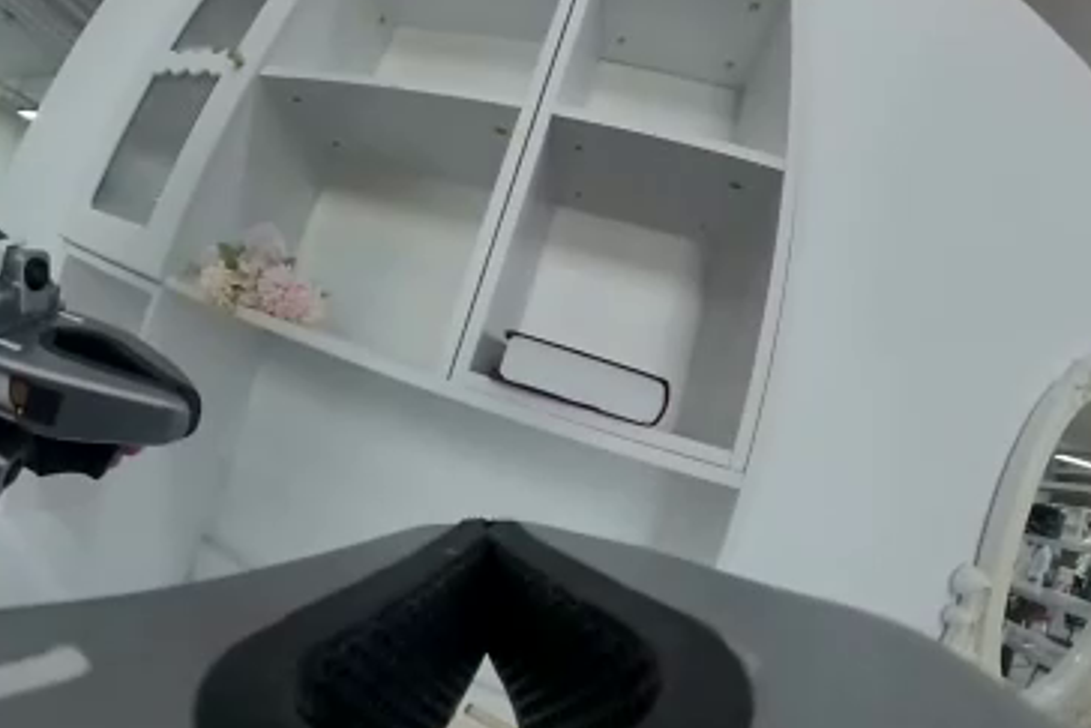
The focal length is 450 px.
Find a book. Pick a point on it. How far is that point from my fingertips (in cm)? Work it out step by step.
Where the fingertips would meet: at (461, 521), depth: about 10.7 cm
Book: at (579, 381), depth: about 39.1 cm
Forward = object depth - fingertip depth = 39.1 - 10.7 = 28.4 cm
Right of the fingertips: about 8.7 cm
Down from the fingertips: about 1.2 cm
Straight-line distance = sqrt(forward^2 + right^2 + down^2) = sqrt(28.4^2 + 8.7^2 + 1.2^2) = 29.7 cm
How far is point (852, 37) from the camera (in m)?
0.674
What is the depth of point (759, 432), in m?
0.366
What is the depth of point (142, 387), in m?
0.177
